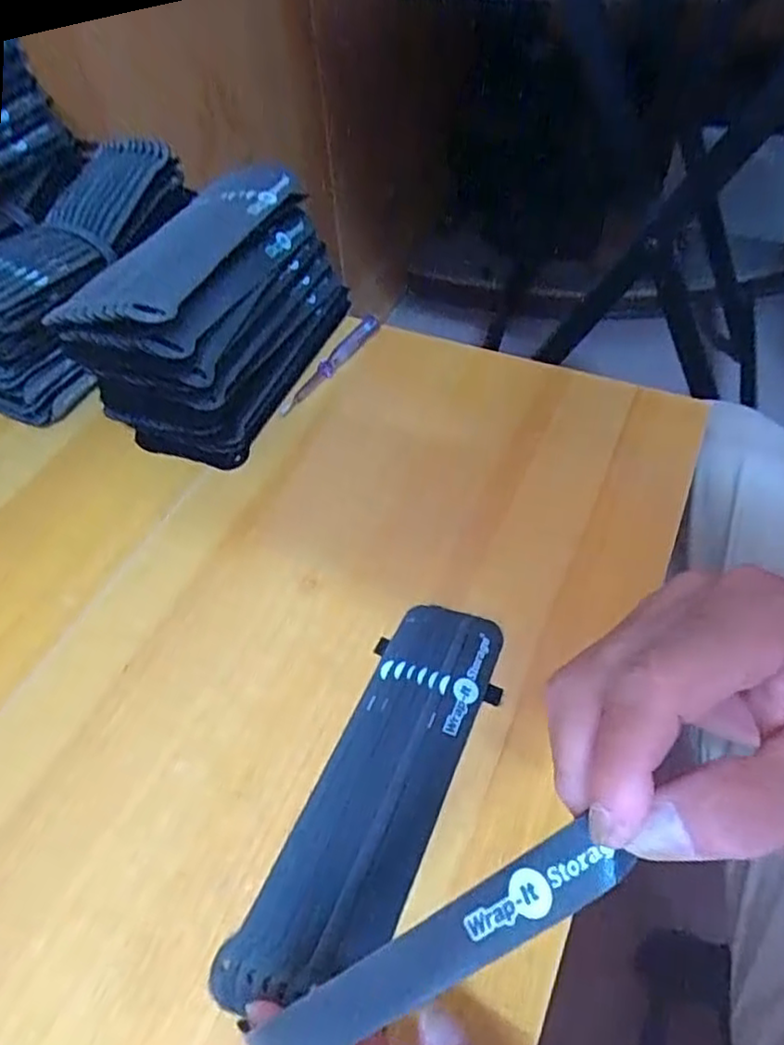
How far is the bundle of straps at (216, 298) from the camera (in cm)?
47.4
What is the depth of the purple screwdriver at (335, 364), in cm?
50.6
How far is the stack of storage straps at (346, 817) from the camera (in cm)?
31.6
